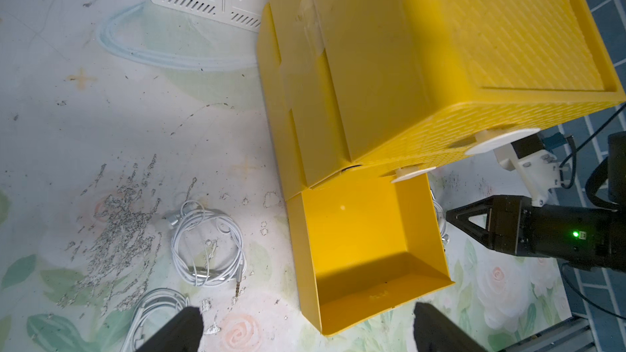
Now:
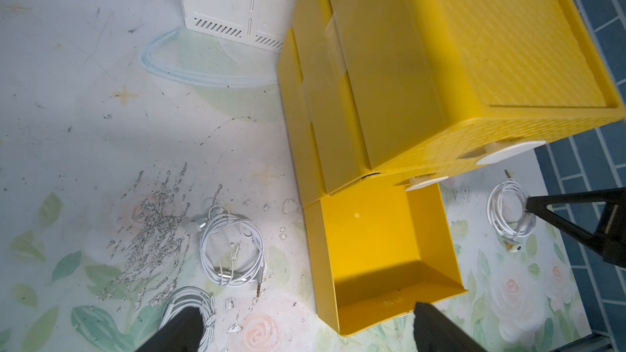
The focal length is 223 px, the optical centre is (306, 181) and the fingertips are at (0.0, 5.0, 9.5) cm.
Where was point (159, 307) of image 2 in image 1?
[128, 311]
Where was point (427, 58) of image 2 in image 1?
[411, 29]
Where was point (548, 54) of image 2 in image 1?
[546, 30]
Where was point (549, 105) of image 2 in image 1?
[546, 88]
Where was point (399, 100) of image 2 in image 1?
[380, 82]
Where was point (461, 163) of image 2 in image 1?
[449, 152]
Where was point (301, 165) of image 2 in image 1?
[282, 156]
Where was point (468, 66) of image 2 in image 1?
[458, 40]
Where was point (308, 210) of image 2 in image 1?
[290, 203]
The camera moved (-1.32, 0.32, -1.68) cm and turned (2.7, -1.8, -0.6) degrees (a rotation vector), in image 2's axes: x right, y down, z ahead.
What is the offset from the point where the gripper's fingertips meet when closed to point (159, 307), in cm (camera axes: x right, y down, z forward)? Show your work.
Match in image 1: (128, 311)
Lens distortion: small
Corrected for the turn = (128, 311) rotated by (-2.7, 1.8, 0.6) degrees = (133, 320)
Parallax in x = 133 - 159 = -26 px
Pixels from centre = 133 - 306 = -173 px
Depth = (focal length × move right - pixels from centre × move ahead) / parallax = (223 × (-1.32) - (-173) × (-1.68)) / (-26) = (-294.36 - 290.64) / (-26) = -585 / (-26) = 22.5 cm
Right of the camera ≈ -14.9 cm
Down from the camera ≈ 11.8 cm
From the fingertips = (right, down, depth) - fingertips = (-14.9, 11.8, 22.5) - (0.0, 5.0, 9.5) = (-14.9, 6.8, 13.0) cm
Between the fingers? no
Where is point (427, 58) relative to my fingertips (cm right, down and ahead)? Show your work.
Match in image 1: (411, 29)
Lens distortion: small
Corrected for the turn = (411, 29) rotated by (-2.7, 1.8, 0.6) degrees = (418, 43)
Parallax in y = 43 - 58 = -15 px
Pixels from centre = 43 - 181 = -138 px
Depth = (focal length × move down - pixels from centre × move ahead) / parallax = (223 × 0.32 - (-138) × (-1.68)) / (-15) = (71.36 - 231.84) / (-15) = -160.48 / (-15) = 10.7 cm
Right of the camera ≈ 5.8 cm
Down from the camera ≈ -5.6 cm
From the fingertips = (right, down, depth) - fingertips = (5.8, -5.6, 10.7) - (0.0, 5.0, 9.5) = (5.8, -10.6, 1.2) cm
Between the fingers? no
